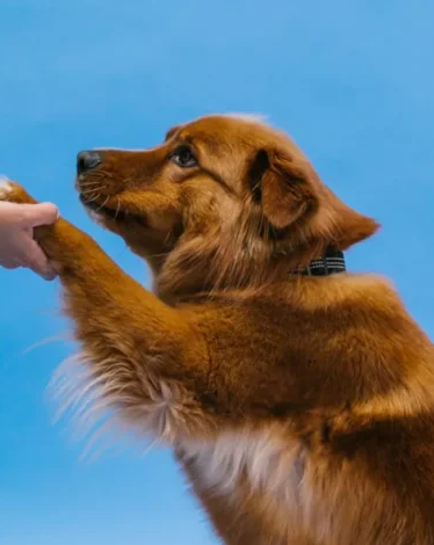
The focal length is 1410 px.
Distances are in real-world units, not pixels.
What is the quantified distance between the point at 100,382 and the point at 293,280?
0.54 meters

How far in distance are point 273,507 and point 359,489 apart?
213mm

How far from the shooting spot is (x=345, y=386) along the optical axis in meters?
3.46

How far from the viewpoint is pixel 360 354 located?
3466 mm

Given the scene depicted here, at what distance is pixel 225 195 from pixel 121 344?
51 cm

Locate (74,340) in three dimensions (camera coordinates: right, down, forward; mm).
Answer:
(-341, 163, 3405)

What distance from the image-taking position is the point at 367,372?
136 inches

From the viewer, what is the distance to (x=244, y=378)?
341 centimetres

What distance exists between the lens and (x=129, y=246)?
370cm

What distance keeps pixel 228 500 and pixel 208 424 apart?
242 mm

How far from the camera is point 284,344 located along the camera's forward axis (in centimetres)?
344

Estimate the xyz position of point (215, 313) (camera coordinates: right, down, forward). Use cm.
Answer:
(0, 10, 346)

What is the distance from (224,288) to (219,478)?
467 mm

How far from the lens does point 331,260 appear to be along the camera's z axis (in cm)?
357

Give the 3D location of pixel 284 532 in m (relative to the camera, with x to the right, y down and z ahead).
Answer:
(0.17, 0.64, 3.49)

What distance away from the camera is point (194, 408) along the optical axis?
133 inches

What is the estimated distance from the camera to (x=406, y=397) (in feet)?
11.4

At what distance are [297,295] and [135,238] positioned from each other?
0.46m
